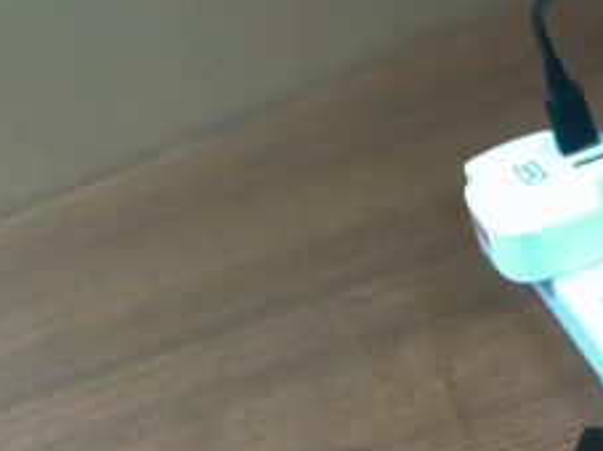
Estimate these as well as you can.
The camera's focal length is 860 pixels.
So which is further, the surface at [86, 324] or the surface at [107, 179]?
surface at [107, 179]

So which is further, the surface at [322, 311] or the surface at [158, 126]?
surface at [158, 126]

So which is further, the surface at [248, 256] or the surface at [94, 407]?
surface at [248, 256]

